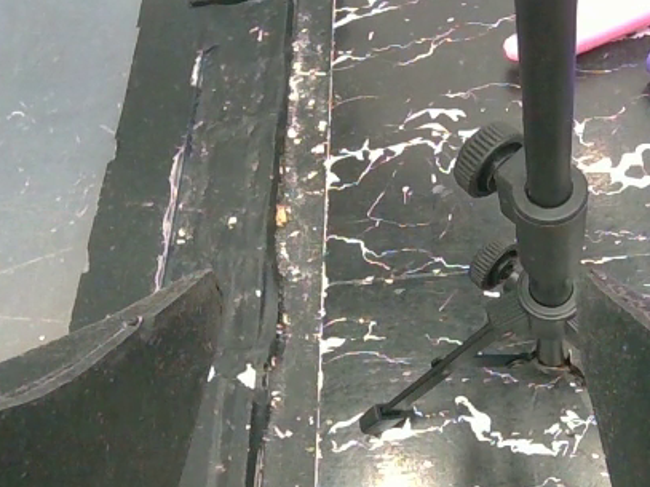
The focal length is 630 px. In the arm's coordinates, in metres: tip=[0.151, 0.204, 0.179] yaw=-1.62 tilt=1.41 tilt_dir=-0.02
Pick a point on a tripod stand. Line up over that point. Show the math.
Tripod stand: pixel (545, 134)
Going straight down, the gripper lands at: (469, 428)
Error right in the image ≈ 0.038 m
Error up in the image ≈ 0.023 m
Image right, in the arm's axes = (cos(yaw), sin(yaw)) = (cos(-1.62), sin(-1.62)) = (-0.049, -0.999)
Image up, in the arm's axes = (-sin(yaw), cos(yaw)) = (0.999, -0.049)
Move = error right * image right + error up * image up = 0.038 * (-0.049, -0.999) + 0.023 * (0.999, -0.049) = (0.021, -0.039) m
Goal = tip + move = (0.151, 0.204) + (0.021, -0.039) = (0.172, 0.165) m
Distance to move = sqrt(0.021^2 + (-0.039)^2) = 0.044 m
Lined up already (within 0.02 m)? 0.044 >= 0.02, so no
